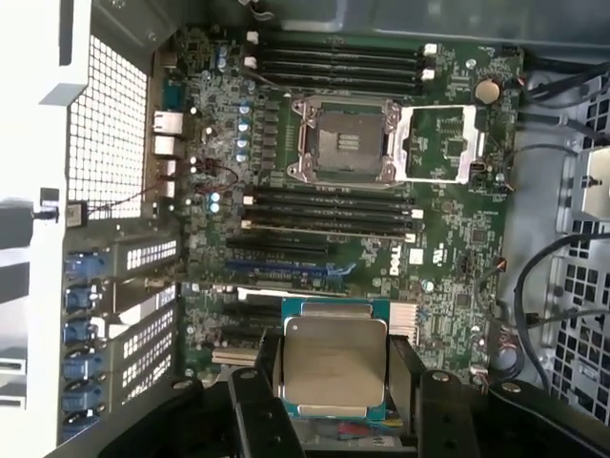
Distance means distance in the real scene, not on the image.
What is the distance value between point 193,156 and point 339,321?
0.763ft

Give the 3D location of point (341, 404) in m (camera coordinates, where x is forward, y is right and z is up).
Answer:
(0.159, 0.015, -0.072)

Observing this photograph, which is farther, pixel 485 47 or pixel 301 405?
pixel 485 47

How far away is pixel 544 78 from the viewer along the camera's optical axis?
1.098 ft

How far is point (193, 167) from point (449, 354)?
28.5 centimetres

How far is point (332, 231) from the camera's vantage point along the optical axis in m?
0.333

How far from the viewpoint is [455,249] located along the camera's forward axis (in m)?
0.334

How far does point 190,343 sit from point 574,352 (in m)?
0.338

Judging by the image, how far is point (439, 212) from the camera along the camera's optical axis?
332 mm

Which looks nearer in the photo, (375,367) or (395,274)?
(375,367)

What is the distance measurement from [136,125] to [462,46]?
27.6 centimetres

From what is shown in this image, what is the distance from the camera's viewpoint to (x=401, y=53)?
31.8cm

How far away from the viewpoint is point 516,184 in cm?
34.2

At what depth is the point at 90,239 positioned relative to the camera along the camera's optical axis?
0.232 meters

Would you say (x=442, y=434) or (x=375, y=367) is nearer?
(x=442, y=434)

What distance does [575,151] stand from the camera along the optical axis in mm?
336

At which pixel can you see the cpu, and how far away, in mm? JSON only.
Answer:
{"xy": [335, 359], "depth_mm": 158}

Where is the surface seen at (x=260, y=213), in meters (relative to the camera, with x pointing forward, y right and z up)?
(0.327, -0.039, 0.018)
